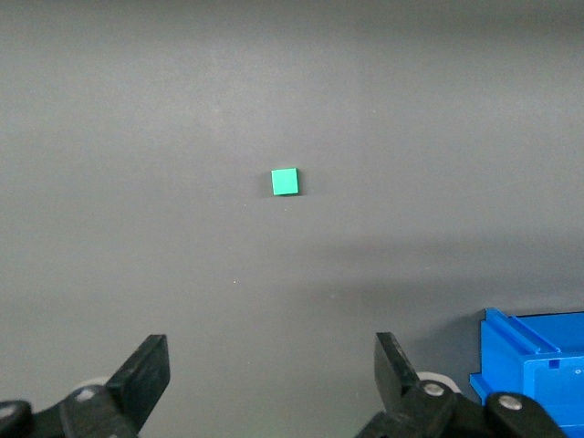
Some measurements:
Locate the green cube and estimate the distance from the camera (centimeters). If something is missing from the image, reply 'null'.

284,182, 51.8 centimeters

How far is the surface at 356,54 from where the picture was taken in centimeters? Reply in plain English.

About 51.4 centimeters from the camera.

